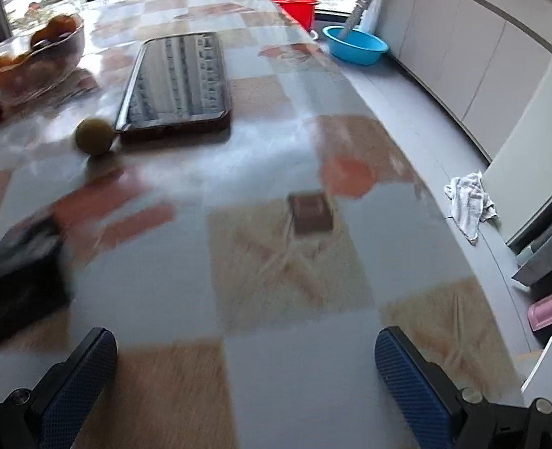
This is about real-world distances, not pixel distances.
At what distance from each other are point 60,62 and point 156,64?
93 mm

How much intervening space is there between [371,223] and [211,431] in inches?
4.56

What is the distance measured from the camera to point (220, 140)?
0.175 meters

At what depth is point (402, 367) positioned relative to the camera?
0.087m

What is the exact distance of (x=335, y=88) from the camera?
0.722ft

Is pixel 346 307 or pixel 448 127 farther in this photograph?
pixel 448 127

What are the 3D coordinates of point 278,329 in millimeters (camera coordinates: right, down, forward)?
(1, 40, 115)

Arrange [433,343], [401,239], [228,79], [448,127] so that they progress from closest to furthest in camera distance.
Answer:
[433,343] < [401,239] < [228,79] < [448,127]

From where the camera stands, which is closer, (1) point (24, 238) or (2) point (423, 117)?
(1) point (24, 238)

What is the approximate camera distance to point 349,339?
4.48 inches

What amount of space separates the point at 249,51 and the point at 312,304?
0.776ft

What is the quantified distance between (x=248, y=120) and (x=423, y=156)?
108.2 centimetres

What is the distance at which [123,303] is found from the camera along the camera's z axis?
0.113 m

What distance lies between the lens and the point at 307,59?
24.7 centimetres

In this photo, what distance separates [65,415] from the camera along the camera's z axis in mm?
57

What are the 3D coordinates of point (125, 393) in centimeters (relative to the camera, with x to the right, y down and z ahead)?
(-5.5, 6.3, 9.3)

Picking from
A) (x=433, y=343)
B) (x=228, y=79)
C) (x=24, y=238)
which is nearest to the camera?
(x=24, y=238)

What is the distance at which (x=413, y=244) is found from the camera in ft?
0.464

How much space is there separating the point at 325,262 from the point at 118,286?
91mm

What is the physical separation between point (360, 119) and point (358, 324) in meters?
0.140

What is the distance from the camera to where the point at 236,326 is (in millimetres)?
114

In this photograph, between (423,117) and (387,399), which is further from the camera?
(423,117)

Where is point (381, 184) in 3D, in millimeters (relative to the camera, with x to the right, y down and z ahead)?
(59, -22, 163)
